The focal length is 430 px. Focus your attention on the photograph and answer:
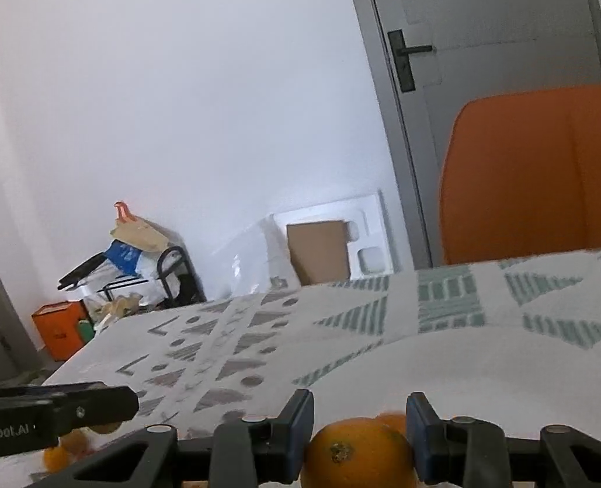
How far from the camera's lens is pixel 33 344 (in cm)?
244.8

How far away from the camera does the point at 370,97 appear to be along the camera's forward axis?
156.2 cm

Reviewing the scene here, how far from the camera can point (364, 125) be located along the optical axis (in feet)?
5.264

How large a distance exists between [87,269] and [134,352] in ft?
5.742

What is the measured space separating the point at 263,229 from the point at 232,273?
22.1cm

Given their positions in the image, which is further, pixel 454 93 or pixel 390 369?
pixel 454 93

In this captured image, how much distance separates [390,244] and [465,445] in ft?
5.438

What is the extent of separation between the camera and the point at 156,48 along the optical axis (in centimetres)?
172.6

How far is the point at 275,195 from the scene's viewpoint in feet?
5.940

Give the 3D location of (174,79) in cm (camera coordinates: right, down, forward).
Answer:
(-55.8, -72.1, 175.5)

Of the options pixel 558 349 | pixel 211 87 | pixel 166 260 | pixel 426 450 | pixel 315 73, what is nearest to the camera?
pixel 426 450

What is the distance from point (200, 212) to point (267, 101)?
588 mm

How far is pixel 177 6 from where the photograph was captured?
163.2 centimetres

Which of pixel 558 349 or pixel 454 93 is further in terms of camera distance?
pixel 454 93

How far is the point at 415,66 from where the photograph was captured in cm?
145.9

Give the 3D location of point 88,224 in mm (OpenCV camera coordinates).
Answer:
(-1149, -132, 2166)

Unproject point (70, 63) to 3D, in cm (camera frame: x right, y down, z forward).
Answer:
(-119.1, -93.9, 186.8)

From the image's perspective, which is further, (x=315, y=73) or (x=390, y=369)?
(x=315, y=73)

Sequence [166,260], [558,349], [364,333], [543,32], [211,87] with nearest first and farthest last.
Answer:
[558,349] < [364,333] < [543,32] < [211,87] < [166,260]

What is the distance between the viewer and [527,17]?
49.84 inches

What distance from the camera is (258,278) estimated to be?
1693 mm

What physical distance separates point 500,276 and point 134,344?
430 millimetres

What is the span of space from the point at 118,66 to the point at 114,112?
222mm
